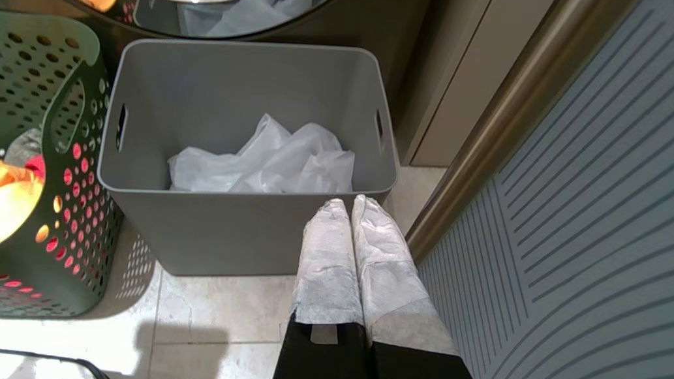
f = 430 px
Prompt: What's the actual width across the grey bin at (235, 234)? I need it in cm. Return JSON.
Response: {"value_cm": 36.6}

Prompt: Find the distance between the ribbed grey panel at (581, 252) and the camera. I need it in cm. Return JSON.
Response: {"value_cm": 26.6}

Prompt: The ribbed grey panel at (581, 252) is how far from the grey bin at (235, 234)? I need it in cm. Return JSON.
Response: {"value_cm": 42.5}

